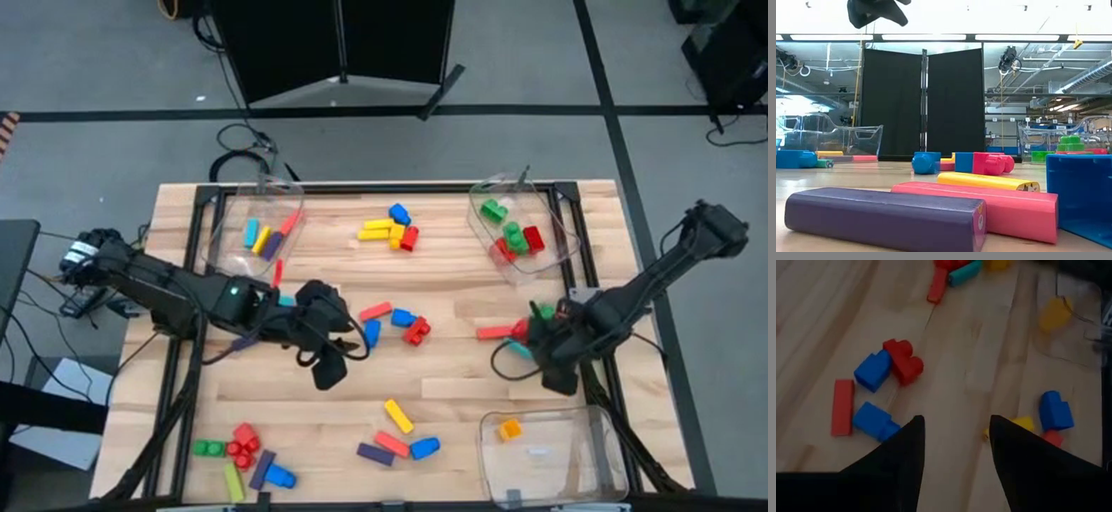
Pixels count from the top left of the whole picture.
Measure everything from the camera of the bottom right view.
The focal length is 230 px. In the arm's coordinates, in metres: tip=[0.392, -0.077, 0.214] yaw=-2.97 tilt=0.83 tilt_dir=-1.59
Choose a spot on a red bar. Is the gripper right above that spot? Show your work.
Red bar: pixel (842, 405)
Where the gripper would land: (913, 473)
Error right in the image ≈ -0.100 m
Error up in the image ≈ 0.079 m
Image right, in the arm's axes = (cos(yaw), sin(yaw)) = (cos(-2.97), sin(-2.97)) = (-0.985, -0.171)
Image up, in the arm's axes = (-sin(yaw), cos(yaw)) = (0.171, -0.985)
Move = error right · image right + error up · image up = -0.100 · (-0.985, -0.171) + 0.079 · (0.171, -0.985) = (0.112, -0.061) m
Goal = tip + move = (0.392, -0.077) + (0.112, -0.061) = (0.504, -0.138) m
Distance to move = √(0.112² + (-0.061)²) = 0.128 m
Lined up (within 0.02 m)? 0.128 ≥ 0.02, so no
